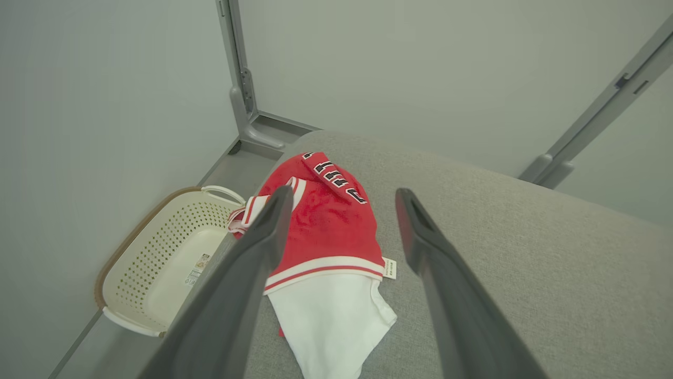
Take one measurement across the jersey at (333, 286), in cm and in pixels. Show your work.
Physical size ≈ 25.0 cm
Opposite edges: (276, 167), (367, 356)
Size in the image = √((367 - 276)² + (356 - 167)²) = 210 px
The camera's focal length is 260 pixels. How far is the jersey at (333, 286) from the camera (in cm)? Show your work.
Distance = focal length · physical size / size in the image = 260 · 25.0 / 210 = 31.0 cm
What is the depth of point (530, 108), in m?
0.662
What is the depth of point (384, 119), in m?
0.822
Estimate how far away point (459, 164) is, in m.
0.476
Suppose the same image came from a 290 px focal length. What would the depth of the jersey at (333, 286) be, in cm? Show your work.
Distance = focal length · physical size / size in the image = 290 · 25.0 / 210 = 34.5 cm
